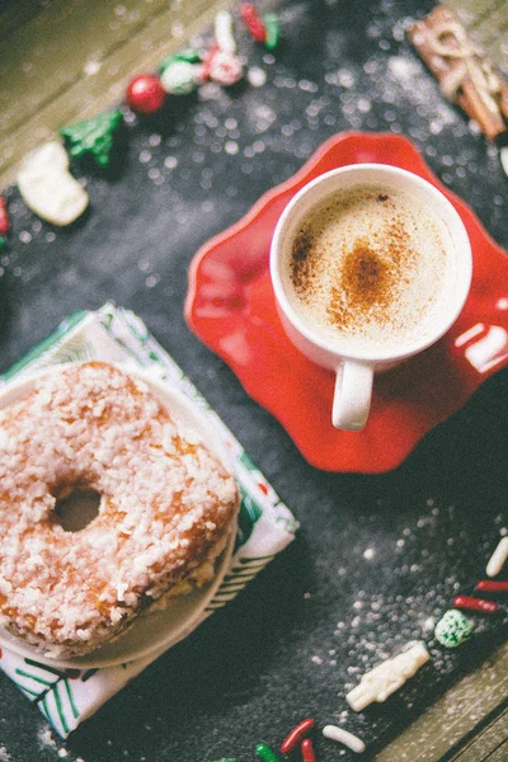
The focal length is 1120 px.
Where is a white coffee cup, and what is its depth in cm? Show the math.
Pixel: (334, 349)
Opposite edges: (342, 428), (387, 167)
Apparent size = sqrt((387 - 342)^2 + (428 - 167)^2) = 265 px
Real size: about 10.2 cm
Depth = focal length * real size / apparent size = 1120 * 10.2 / 265 = 43.1 cm
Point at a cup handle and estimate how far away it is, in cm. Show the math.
Pixel: (352, 395)
Opposite edges: (347, 429), (357, 362)
Apparent size = sqrt((357 - 347)^2 + (429 - 362)^2) = 68 px
Real size: about 2.5 cm
Depth = focal length * real size / apparent size = 1120 * 2.5 / 68 = 41.2 cm
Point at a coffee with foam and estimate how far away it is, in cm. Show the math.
Pixel: (370, 268)
Opposite edges: (288, 297), (451, 238)
Apparent size = sqrt((451 - 288)^2 + (297 - 238)^2) = 173 px
Real size: about 6.8 cm
Depth = focal length * real size / apparent size = 1120 * 6.8 / 173 = 44.0 cm
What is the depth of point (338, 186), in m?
0.437
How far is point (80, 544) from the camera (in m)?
0.431
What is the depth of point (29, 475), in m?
0.432
